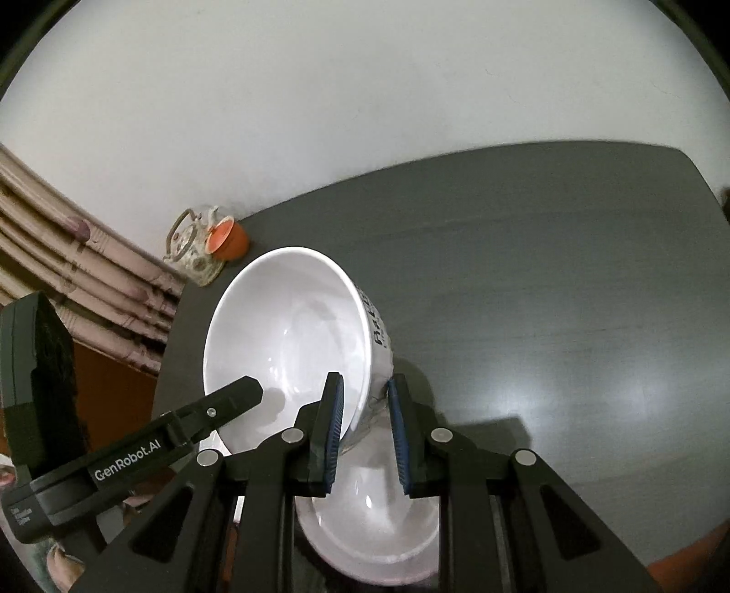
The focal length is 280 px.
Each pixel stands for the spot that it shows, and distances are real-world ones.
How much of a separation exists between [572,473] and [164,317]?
1213mm

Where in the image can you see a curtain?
[68, 256]

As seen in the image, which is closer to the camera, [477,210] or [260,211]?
[477,210]

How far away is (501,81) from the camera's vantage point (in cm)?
26.6

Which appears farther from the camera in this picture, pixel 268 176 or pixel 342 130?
pixel 268 176

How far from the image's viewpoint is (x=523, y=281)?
276mm

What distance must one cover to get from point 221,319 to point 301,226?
0.352m

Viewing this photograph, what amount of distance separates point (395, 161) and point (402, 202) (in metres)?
0.102

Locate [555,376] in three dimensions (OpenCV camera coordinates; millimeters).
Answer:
(189, 71, 223)

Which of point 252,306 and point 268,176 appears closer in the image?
point 252,306

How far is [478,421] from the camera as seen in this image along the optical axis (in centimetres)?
24.2

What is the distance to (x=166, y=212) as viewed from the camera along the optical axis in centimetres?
59.9

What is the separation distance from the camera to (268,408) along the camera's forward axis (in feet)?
0.532

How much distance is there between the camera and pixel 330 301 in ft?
0.527

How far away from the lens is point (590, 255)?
24.6 centimetres

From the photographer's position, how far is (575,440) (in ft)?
0.615

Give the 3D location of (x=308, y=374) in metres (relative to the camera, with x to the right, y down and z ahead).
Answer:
(-0.034, 0.043, 0.169)

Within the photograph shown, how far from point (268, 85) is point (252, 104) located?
49 mm
